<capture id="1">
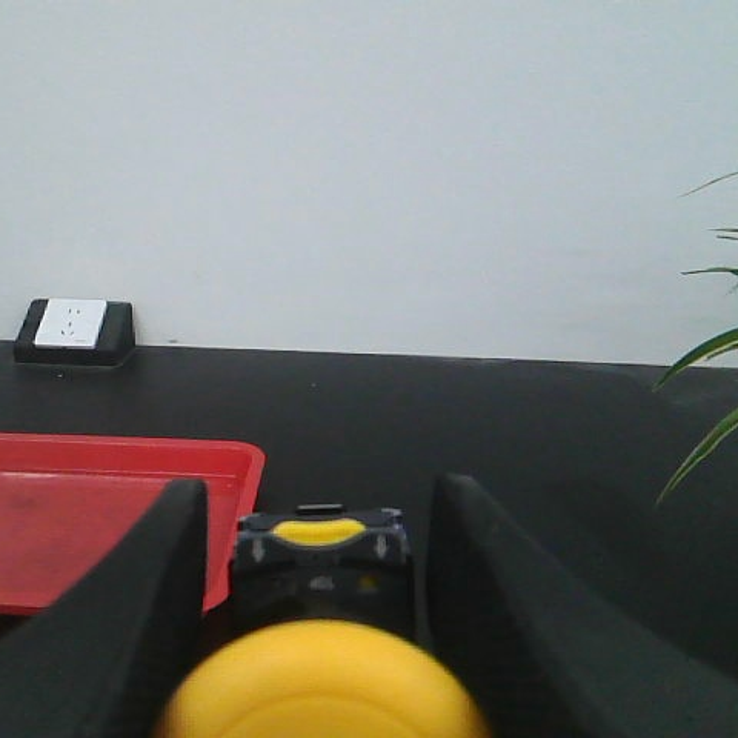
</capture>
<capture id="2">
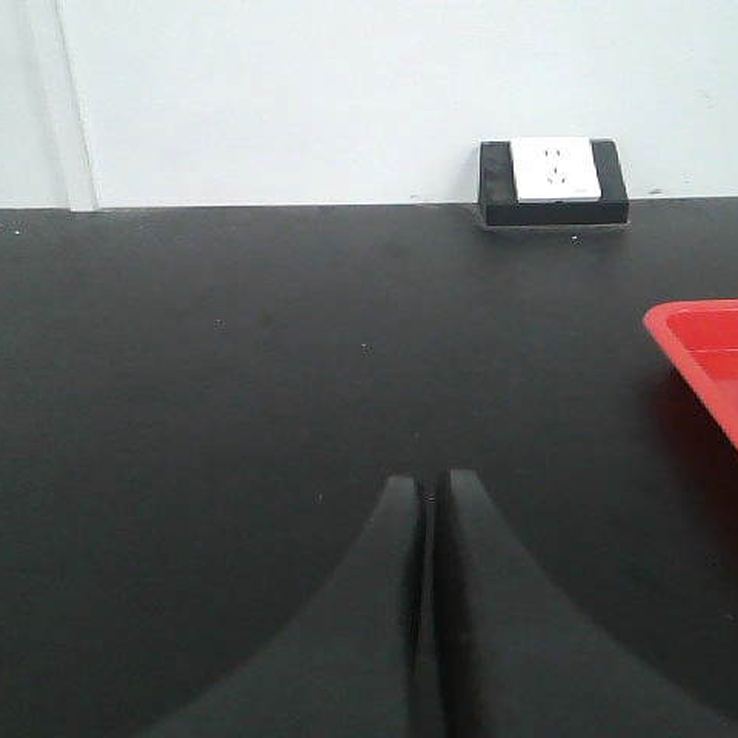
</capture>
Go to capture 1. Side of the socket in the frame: left.
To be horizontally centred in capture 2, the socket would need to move left.
